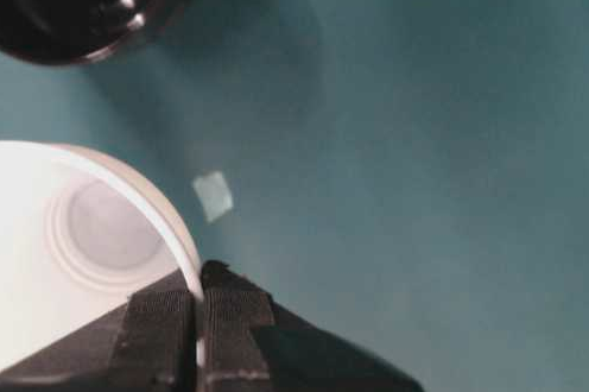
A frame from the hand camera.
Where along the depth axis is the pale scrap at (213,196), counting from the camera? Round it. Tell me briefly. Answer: From the viewpoint of this photo, the pale scrap at (213,196) is 30 centimetres away.
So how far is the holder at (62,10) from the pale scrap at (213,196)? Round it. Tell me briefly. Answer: The holder at (62,10) and the pale scrap at (213,196) sit about 9 centimetres from each other.
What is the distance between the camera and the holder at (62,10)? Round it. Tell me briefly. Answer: Seen from the camera, the holder at (62,10) lies at a depth of 27 centimetres.
